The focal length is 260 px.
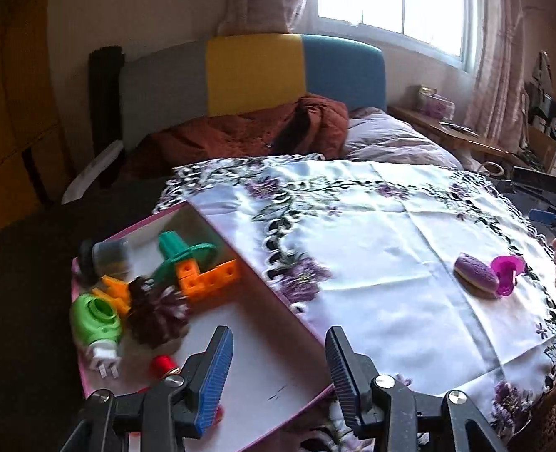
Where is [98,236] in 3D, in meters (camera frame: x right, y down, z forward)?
(-0.291, 0.005, 0.344)

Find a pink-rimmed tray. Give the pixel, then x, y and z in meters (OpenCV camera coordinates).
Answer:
(284, 306), at (0.006, 0.066, 0.203)

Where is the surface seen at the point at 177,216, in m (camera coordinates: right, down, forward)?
(-0.141, -0.017, 0.340)

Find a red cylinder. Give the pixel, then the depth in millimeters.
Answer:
[164,366], 163 millimeters

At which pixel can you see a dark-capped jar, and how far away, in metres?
[103, 257], 0.246 metres

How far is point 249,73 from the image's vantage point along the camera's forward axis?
854mm

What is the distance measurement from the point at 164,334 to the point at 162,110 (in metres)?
0.945

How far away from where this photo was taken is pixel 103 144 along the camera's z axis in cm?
91.1

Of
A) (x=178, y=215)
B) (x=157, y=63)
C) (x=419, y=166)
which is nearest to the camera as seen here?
(x=178, y=215)

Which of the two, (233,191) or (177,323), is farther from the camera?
(233,191)

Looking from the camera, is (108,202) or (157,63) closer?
(108,202)

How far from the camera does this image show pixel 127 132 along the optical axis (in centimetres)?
87.1

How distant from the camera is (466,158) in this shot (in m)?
0.954

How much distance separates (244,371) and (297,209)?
0.244 metres

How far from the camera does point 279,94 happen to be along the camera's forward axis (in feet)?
2.953

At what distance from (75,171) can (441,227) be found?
1642 millimetres

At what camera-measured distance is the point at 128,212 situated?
389 millimetres

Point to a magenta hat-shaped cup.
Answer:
[508,274]

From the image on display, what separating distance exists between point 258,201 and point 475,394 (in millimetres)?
383

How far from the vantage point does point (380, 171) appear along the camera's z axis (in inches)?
19.75

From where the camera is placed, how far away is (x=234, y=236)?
0.327 metres

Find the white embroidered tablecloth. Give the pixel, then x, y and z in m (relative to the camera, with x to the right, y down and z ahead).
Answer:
(388, 265), at (0.134, 0.044, 0.286)
